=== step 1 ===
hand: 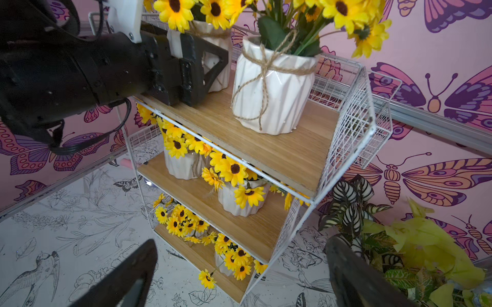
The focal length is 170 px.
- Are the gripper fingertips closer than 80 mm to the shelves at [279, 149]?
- no
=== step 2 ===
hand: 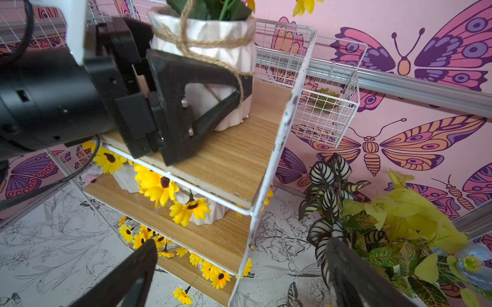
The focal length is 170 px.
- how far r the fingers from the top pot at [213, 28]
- about 124 mm
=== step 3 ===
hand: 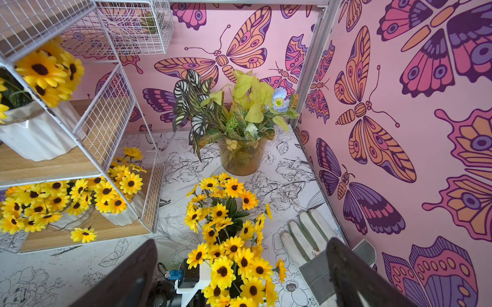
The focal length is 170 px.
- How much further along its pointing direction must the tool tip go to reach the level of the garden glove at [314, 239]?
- about 240 mm
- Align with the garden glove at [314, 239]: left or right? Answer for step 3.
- right
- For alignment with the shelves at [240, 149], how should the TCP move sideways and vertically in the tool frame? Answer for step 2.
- 3 mm left; 22 mm up
